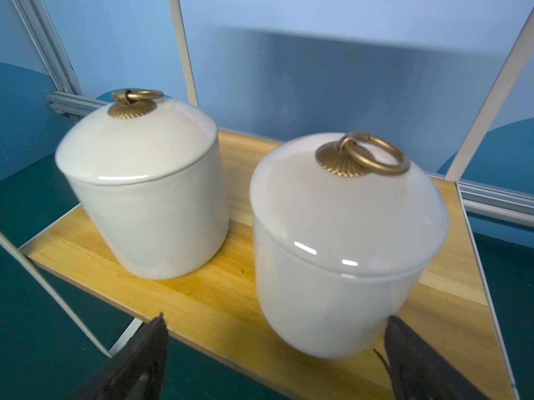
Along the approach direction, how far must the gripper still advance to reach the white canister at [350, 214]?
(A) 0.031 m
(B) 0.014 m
(B) 0.014 m
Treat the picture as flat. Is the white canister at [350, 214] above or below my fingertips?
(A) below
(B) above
(B) above
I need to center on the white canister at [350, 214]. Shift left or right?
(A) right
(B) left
(A) right
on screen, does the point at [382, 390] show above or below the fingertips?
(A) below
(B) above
(A) below
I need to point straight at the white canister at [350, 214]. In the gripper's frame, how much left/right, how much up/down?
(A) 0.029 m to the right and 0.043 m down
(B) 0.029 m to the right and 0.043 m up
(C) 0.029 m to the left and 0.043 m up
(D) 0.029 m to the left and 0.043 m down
(B) 0.029 m to the right and 0.043 m up
